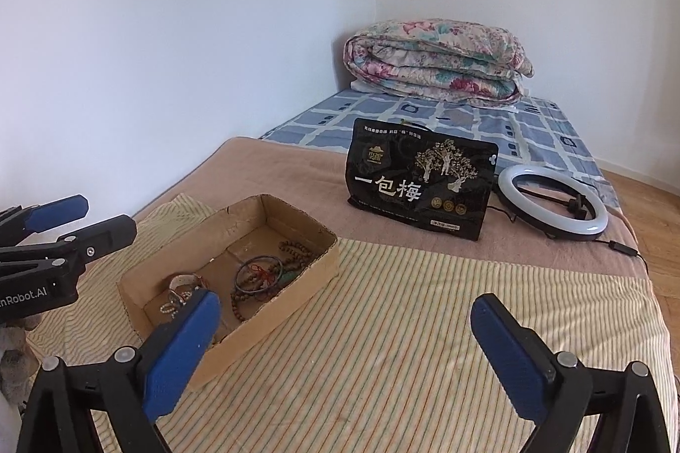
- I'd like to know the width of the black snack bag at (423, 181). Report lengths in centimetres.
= 15.6
